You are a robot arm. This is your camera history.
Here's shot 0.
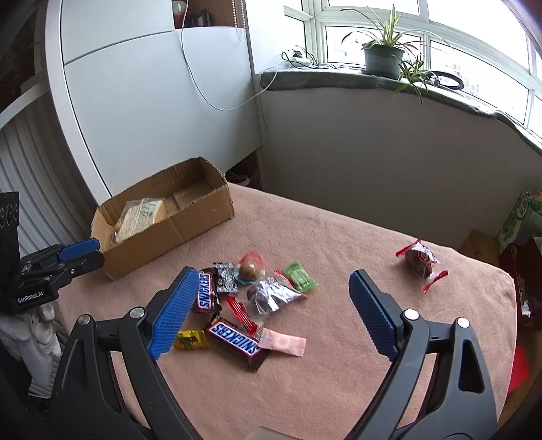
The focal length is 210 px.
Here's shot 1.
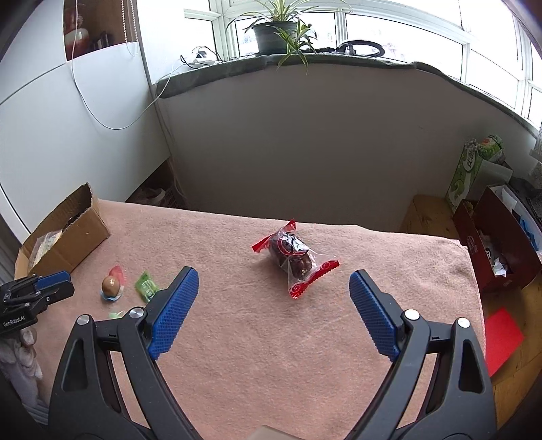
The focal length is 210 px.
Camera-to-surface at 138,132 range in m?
0.592 meters
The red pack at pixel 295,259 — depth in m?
0.191 meters
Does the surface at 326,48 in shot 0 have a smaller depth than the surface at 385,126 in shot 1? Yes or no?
No
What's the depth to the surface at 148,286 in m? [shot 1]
0.202 meters
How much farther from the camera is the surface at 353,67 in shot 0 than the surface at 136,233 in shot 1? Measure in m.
0.689 meters
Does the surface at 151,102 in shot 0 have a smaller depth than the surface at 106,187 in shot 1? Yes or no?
Yes
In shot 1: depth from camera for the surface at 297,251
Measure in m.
0.186 meters
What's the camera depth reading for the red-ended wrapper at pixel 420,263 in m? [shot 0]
0.216 meters
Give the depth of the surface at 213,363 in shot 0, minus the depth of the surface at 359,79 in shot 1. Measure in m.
-0.265 meters
